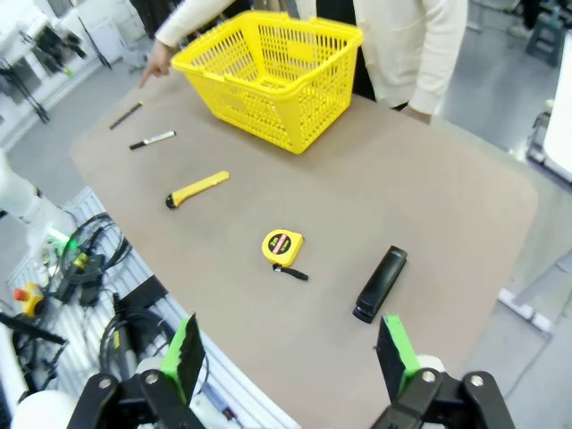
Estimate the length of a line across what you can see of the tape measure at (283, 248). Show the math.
Actual size ≈ 7.2 cm
Opposite edges: (281, 230), (286, 272)
Size in pixels = √((286 − 281)² + (272 − 230)²) = 42 px
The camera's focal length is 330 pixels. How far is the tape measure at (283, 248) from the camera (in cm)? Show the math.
Depth = focal length × actual size ÷ size in pixels = 330 × 7.2 ÷ 42 = 56.6 cm
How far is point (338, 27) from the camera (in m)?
0.56
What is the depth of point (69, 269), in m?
0.77
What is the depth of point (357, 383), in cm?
41.4
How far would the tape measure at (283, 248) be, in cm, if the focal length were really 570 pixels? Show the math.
Depth = focal length × actual size ÷ size in pixels = 570 × 7.2 ÷ 42 = 97.7 cm
